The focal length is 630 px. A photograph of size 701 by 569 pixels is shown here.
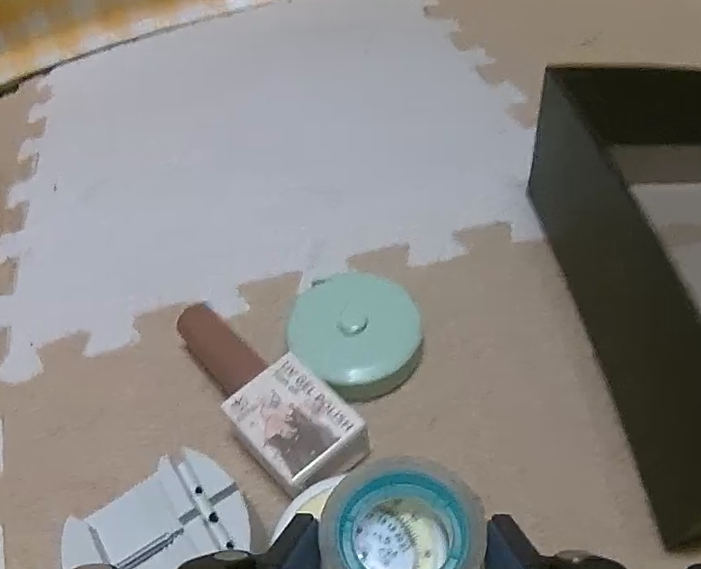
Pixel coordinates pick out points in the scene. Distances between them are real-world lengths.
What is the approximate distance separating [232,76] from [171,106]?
0.04 metres

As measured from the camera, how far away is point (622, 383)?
198 mm

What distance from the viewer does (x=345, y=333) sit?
0.22m

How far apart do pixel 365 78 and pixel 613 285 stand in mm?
220

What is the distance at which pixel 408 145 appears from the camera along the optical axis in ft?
1.03

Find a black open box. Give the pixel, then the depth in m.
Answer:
(606,226), 0.197 m

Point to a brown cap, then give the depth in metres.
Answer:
[221,348], 0.218 metres

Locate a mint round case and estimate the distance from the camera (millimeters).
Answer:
(355, 332), 221 millimeters

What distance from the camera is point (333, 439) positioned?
0.19 meters

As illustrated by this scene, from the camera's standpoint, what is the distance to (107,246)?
0.937 feet

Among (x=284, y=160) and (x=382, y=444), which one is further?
(x=284, y=160)

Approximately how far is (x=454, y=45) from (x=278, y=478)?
30.7 centimetres

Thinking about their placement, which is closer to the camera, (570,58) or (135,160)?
(135,160)

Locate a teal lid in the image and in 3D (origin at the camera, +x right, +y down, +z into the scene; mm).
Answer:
[401,537], at (12, 61, 142)

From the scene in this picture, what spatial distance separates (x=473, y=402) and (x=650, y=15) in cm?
38.4

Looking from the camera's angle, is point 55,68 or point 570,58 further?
point 55,68

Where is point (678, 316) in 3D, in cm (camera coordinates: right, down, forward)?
(8.9, 0.6, 15.4)

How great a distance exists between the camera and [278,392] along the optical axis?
0.650ft

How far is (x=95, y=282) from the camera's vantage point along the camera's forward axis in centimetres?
27.1

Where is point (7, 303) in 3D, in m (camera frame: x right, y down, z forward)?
(-0.165, 0.004, 0.268)

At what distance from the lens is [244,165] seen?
31.4 cm
